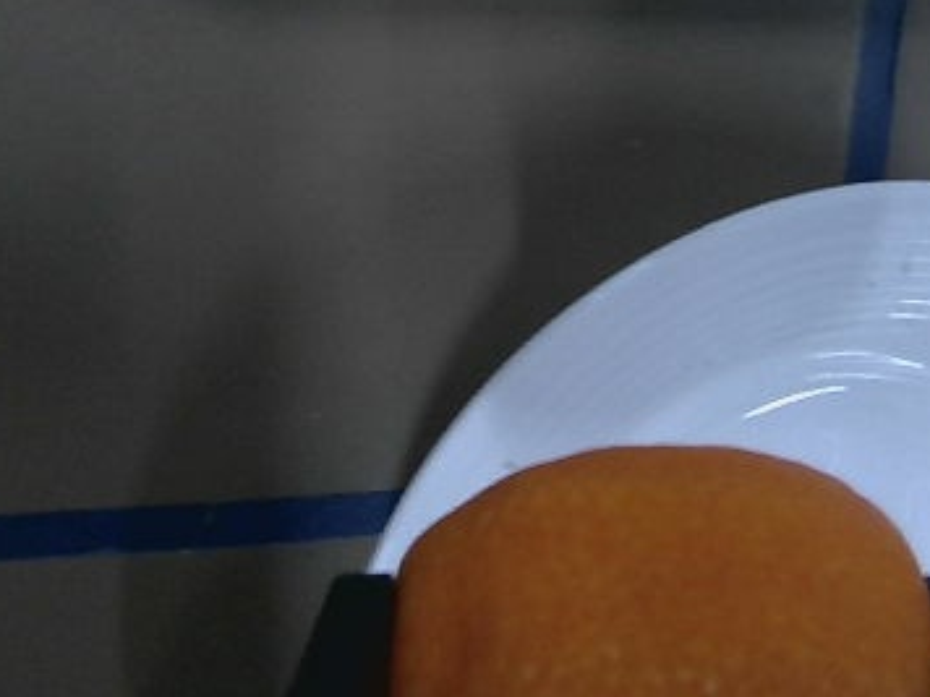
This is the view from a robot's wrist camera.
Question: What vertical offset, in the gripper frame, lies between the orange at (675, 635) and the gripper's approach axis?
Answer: 0.8 centimetres up

